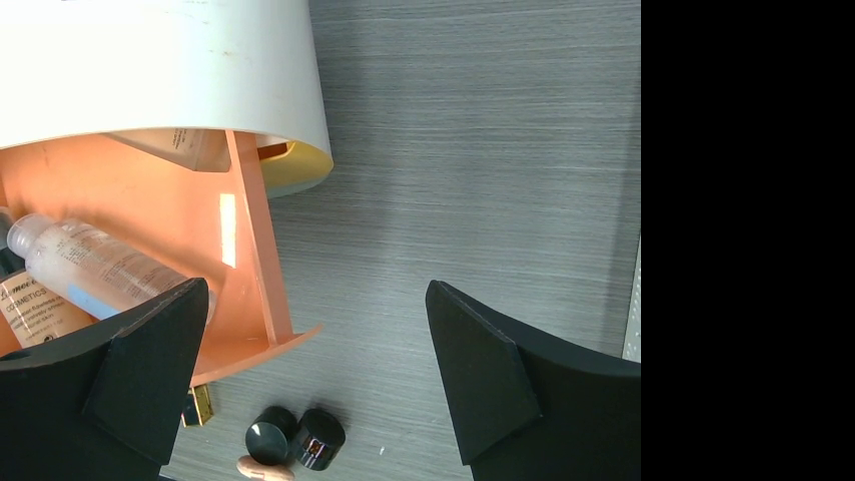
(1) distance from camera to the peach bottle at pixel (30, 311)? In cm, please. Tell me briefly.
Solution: Approximately 21.7 cm.
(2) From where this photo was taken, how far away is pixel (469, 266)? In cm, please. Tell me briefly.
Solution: 34.7 cm.
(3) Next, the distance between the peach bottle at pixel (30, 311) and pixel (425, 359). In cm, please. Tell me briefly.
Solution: Close to 30.5 cm.
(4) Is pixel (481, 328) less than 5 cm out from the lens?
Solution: no
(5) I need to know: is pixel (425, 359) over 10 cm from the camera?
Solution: yes
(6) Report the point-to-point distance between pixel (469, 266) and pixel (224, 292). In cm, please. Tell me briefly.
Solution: The distance is about 22.7 cm.
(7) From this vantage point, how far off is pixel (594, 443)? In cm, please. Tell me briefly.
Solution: That's 6.1 cm.
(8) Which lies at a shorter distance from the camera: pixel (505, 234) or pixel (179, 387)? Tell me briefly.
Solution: Should be pixel (179, 387).
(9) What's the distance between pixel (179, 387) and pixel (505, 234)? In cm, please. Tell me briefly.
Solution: 30.0 cm or so.
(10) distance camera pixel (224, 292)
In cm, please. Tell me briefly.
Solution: Somewhere near 21.2 cm.
